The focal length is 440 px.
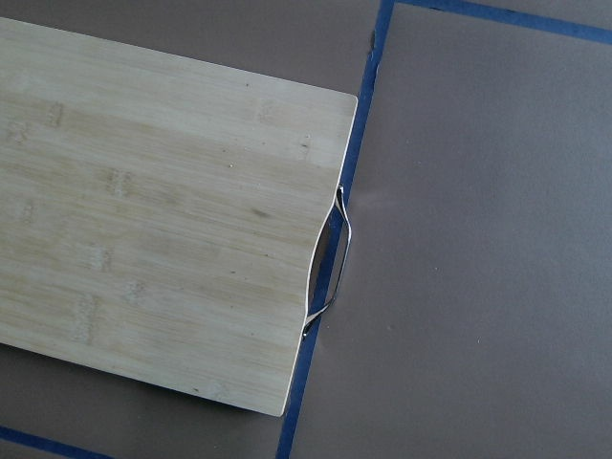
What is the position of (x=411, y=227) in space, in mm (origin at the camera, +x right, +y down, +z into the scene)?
(80, -1, 339)

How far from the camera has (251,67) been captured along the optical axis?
1.132 feet

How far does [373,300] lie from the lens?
340 millimetres

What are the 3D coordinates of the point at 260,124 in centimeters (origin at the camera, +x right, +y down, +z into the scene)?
(-3.5, -7.8, 33.5)

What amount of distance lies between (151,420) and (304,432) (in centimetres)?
12.1

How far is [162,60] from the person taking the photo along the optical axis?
1.117 ft

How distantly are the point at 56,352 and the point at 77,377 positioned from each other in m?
0.03

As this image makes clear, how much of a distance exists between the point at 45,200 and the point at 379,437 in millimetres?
317

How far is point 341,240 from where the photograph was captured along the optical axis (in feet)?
1.12

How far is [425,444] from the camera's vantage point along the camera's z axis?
339 mm

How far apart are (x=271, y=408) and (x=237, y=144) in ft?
0.66

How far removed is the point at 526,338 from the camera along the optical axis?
1.100 feet

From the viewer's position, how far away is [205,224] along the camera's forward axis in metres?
0.34

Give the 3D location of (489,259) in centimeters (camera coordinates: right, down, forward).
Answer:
(13.8, 2.4, 33.6)

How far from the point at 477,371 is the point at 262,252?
0.614 feet

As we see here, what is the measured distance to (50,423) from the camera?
35.1 cm

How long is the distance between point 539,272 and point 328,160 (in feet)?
0.59

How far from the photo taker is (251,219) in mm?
335
